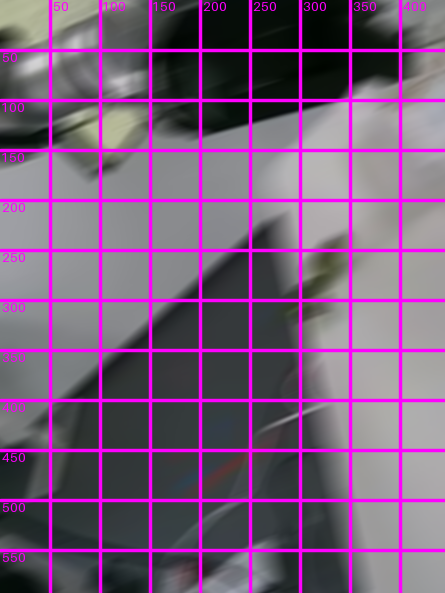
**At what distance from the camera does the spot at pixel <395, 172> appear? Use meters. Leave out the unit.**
0.78

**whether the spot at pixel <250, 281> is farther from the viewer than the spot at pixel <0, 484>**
no

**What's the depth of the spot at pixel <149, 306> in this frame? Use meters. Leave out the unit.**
3.02

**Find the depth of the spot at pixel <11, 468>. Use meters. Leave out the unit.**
3.37

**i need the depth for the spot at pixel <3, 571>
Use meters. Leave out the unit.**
0.40

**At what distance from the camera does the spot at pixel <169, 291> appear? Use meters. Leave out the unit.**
2.98

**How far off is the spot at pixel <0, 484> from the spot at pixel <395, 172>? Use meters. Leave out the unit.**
3.19

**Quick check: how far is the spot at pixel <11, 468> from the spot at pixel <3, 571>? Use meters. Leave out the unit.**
3.23

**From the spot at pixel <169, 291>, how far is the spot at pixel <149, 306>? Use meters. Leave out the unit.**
0.13

